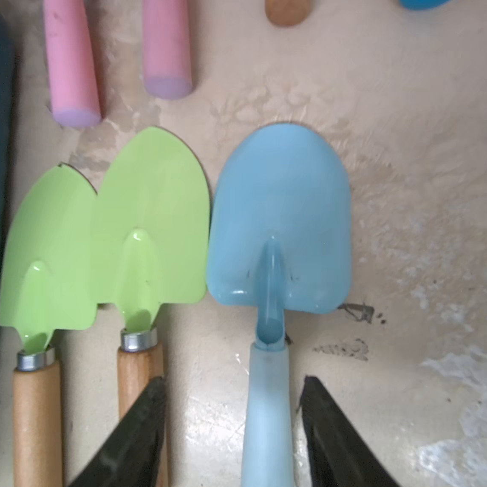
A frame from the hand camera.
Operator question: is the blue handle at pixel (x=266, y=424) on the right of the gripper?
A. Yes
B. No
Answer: A. Yes
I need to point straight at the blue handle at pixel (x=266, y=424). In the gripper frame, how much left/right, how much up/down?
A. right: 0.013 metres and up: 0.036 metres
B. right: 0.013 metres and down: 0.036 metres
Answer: B. right: 0.013 metres and down: 0.036 metres
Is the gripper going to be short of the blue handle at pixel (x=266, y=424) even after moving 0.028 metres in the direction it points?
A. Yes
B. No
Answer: B. No
